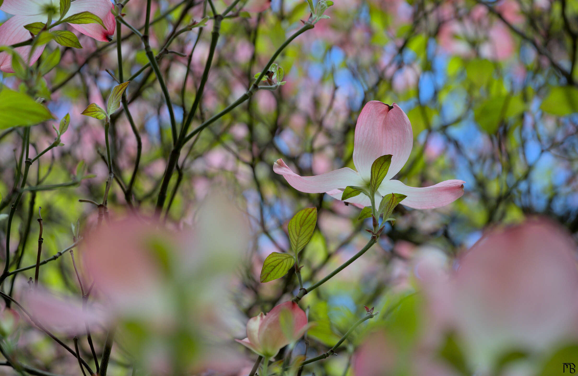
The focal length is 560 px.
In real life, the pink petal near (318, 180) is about 0.037 m long.
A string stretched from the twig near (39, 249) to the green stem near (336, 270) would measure 0.145 m.
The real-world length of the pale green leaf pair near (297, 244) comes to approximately 0.036 m.
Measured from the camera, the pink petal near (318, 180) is 0.225 m away.
